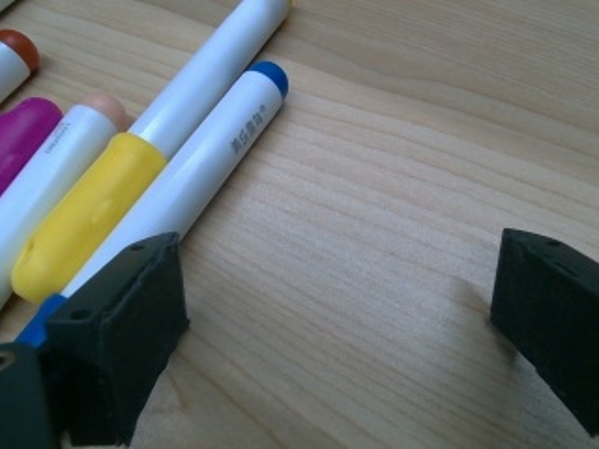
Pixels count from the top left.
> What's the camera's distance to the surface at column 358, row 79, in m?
approximately 0.143 meters
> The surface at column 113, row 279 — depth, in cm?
approximately 6.9 centimeters
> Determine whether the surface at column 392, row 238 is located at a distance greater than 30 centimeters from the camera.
no
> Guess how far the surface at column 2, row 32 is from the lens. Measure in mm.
approximately 135 millimeters
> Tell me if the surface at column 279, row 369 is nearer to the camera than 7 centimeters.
no
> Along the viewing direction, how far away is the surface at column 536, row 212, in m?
approximately 0.116 meters
